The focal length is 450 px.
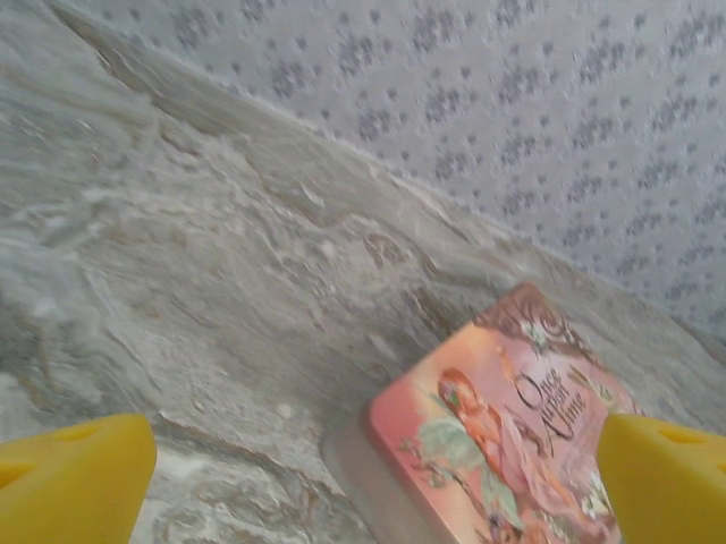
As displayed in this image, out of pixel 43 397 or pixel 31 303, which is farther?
pixel 31 303

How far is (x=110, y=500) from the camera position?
8.0cm

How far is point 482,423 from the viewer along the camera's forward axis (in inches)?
11.97

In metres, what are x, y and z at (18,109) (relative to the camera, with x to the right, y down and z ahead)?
(-0.293, -0.137, 0.368)

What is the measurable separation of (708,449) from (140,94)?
0.513 meters

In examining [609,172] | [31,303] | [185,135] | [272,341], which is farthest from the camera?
[609,172]

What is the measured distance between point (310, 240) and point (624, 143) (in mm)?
409

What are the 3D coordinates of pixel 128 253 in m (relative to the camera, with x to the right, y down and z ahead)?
(-0.186, -0.015, 0.343)

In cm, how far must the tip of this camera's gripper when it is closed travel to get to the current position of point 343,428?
22.1

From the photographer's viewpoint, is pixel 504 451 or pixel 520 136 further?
pixel 520 136

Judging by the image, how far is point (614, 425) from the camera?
0.291ft

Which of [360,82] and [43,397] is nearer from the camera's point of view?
[43,397]

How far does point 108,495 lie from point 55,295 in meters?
0.278

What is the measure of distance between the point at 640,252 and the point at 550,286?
0.185 m

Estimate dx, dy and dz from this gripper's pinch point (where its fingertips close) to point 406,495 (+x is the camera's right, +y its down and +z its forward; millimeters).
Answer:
(22, 99, 173)

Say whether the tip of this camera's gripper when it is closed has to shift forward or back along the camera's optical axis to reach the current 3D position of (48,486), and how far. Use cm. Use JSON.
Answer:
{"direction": "back", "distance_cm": 2.7}

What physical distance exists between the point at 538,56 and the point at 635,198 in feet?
0.843

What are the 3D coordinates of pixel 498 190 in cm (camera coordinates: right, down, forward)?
(18.0, -11.3, 61.5)

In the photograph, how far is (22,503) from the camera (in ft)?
0.201

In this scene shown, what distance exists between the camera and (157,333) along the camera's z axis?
319 millimetres

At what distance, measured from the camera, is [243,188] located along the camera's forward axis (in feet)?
1.439

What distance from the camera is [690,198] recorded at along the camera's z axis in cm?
59.5

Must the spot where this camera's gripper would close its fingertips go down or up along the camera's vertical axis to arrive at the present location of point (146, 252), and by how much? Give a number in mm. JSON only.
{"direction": "up", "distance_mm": 51}

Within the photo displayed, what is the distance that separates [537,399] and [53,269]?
36.8 cm

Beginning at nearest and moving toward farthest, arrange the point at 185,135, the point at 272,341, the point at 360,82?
the point at 272,341 < the point at 185,135 < the point at 360,82

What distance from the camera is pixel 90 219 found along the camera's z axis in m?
0.343

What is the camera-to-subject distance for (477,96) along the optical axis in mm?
520
